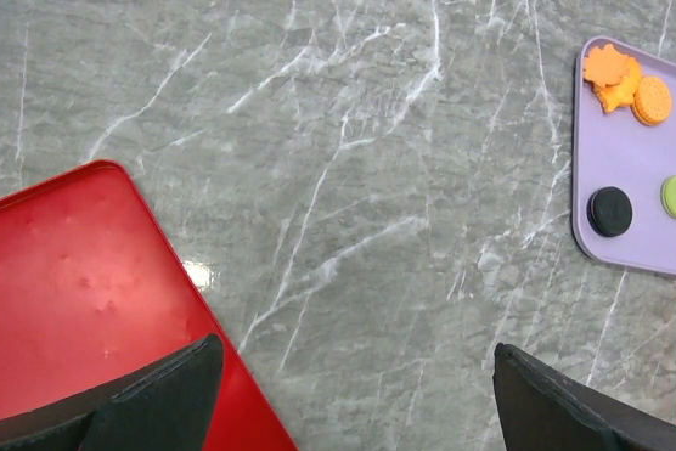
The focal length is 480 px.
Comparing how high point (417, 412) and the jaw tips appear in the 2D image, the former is lower.
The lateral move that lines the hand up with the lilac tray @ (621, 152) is 24.2 centimeters to the right.
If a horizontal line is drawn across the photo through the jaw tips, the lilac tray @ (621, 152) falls above it.
